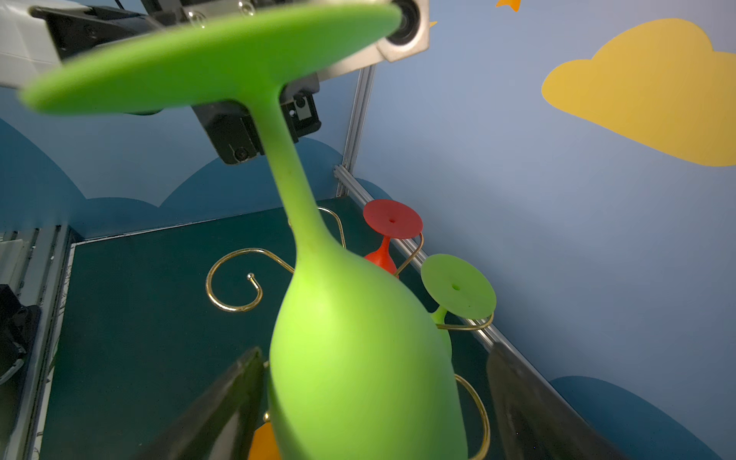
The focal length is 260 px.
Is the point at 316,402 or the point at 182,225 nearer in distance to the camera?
the point at 316,402

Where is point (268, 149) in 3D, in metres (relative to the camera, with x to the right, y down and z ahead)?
(-0.028, -0.015, 0.070)

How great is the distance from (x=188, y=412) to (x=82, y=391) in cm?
54.8

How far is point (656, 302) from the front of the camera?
0.379 m

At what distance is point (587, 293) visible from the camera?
0.444 meters

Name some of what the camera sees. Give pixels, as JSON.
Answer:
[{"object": "red glass", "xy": [392, 222]}]

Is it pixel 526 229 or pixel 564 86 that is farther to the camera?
pixel 526 229

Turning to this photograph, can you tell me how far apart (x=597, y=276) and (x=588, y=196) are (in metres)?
0.126

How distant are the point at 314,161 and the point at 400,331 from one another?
84.3 centimetres

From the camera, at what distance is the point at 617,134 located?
0.381 meters

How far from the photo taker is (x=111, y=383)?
0.401m

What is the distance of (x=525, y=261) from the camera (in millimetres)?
517

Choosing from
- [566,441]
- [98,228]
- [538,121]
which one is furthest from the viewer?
[98,228]

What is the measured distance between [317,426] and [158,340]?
0.555 m

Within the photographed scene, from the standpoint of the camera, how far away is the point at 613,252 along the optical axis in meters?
0.408

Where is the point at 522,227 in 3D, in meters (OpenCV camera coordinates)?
(0.300, 0.032, 0.511)

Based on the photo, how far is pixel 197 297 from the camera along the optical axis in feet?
1.758

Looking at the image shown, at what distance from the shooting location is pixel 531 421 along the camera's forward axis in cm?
7.3
